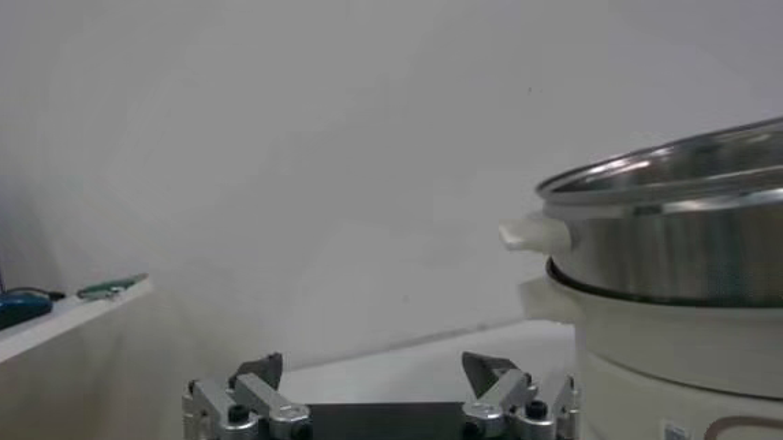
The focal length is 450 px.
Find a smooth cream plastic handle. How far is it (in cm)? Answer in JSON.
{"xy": [534, 232], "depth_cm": 34.4}
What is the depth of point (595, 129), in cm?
61.4
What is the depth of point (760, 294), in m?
0.235
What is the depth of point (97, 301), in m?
0.520
